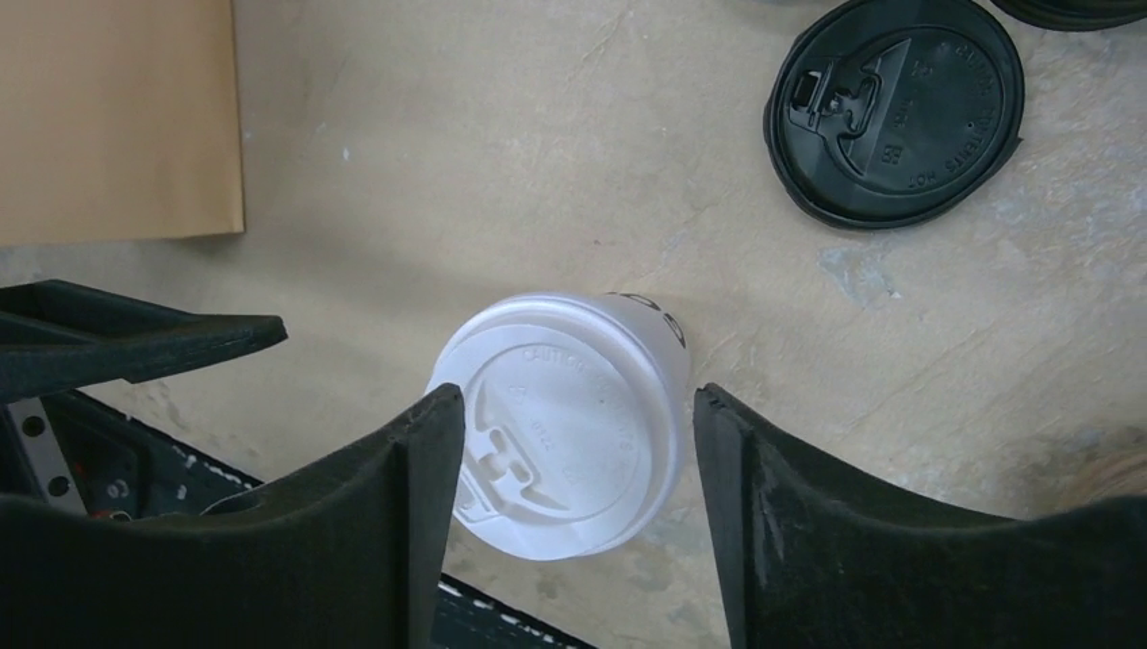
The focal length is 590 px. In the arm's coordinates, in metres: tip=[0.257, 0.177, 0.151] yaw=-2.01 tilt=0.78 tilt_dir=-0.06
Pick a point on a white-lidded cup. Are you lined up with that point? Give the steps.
White-lidded cup: pixel (567, 364)
Spot straight below the gripper: (609, 370)
Error right in the picture ≈ -0.013 m
Error up in the picture ≈ 0.002 m
Picture right, in the arm's axes = (cos(yaw), sin(yaw)) = (cos(-2.01), sin(-2.01)) = (-0.425, -0.905)
Picture up, in the arm's axes = (-sin(yaw), cos(yaw)) = (0.905, -0.425)
Move = error right × picture right + error up × picture up = -0.013 × (-0.425, -0.905) + 0.002 × (0.905, -0.425) = (0.007, 0.011) m
New position = tip + move = (0.257, 0.177) + (0.007, 0.011) = (0.264, 0.188) m
Distance to move = √(0.007² + 0.011²) = 0.013 m
Lined up (within 0.02 m)? 0.013 < 0.02, so yes
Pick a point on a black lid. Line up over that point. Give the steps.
Black lid: pixel (894, 111)
Spot straight below the gripper: (609, 370)
Error right in the picture ≈ 0.081 m
Error up in the picture ≈ 0.084 m
Picture right, in the arm's axes = (cos(yaw), sin(yaw)) = (cos(-2.01), sin(-2.01)) = (-0.425, -0.905)
Picture up, in the arm's axes = (-sin(yaw), cos(yaw)) = (0.905, -0.425)
Move = error right × picture right + error up × picture up = 0.081 × (-0.425, -0.905) + 0.084 × (0.905, -0.425) = (0.042, -0.109) m
New position = tip + move = (0.257, 0.177) + (0.042, -0.109) = (0.299, 0.068) m
Distance to move = √(0.042² + (-0.109)²) = 0.117 m
Lined up already (within 0.02 m)? 0.117 ≥ 0.02, so no
